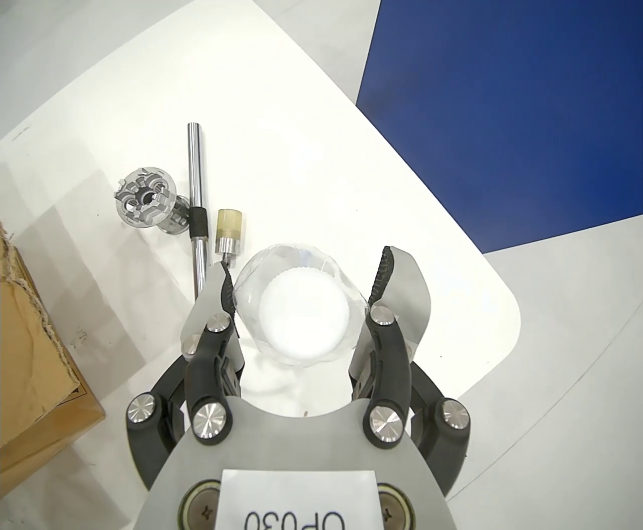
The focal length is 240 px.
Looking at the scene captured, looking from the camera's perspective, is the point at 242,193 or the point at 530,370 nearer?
the point at 242,193

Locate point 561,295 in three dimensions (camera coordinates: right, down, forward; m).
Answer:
(0.953, 0.136, 0.810)

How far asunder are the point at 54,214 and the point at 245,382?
298mm

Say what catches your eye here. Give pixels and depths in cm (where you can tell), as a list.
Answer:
- blue panel [502,100]
- small capped cylinder [229,233]: 24.1 cm
- steel rod [197,201]: 25.8 cm
- metal hub [148,201]: 22.0 cm
- white cap [301,313]

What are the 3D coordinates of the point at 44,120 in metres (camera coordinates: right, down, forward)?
(-0.342, -0.183, 0.292)

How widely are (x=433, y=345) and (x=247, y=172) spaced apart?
0.27 metres

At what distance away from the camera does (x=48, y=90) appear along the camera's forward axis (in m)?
1.04

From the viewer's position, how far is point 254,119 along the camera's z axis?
281 mm

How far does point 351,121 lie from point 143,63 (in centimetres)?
27.9

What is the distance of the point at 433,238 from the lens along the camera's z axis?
257mm

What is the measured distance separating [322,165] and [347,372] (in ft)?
0.73

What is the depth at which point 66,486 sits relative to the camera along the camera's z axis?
0.760ft

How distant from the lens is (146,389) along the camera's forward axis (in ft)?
0.81

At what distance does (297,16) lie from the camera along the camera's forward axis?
3.497ft

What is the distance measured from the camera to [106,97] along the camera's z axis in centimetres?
29.2

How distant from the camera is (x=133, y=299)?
0.846 feet

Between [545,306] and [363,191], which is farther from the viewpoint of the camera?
[545,306]
